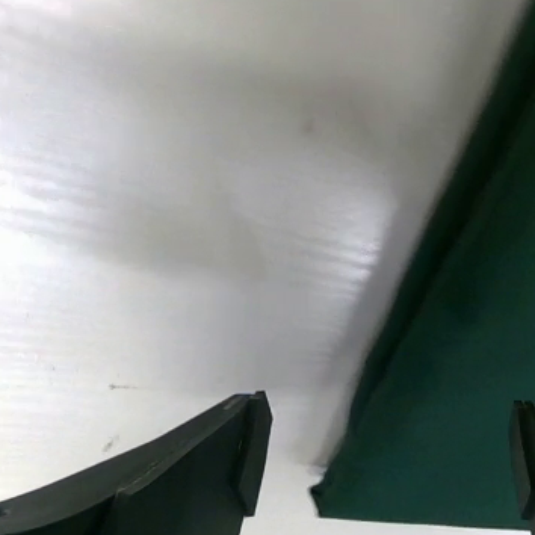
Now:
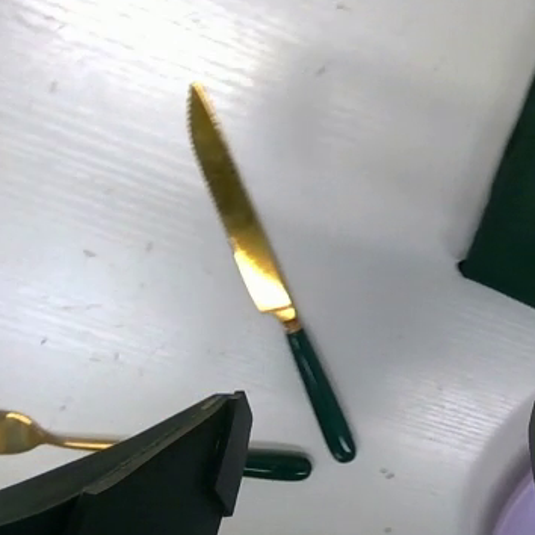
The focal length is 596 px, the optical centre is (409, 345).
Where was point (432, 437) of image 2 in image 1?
out of view
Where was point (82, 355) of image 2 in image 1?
out of view
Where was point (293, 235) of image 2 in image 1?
out of view
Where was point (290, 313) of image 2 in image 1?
out of view
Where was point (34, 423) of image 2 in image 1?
out of view
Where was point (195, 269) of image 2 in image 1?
out of view
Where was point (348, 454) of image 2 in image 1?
out of view
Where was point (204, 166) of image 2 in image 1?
out of view
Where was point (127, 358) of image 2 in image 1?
out of view
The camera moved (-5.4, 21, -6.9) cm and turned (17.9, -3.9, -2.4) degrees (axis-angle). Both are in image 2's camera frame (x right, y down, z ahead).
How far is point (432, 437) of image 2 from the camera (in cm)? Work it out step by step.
Same point in image 1: out of view, so can't triangulate
Depth by eye ≈ 33.6 cm
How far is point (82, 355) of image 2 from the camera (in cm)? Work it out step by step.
Same point in image 1: out of view, so can't triangulate
Depth by eye ≈ 28.2 cm
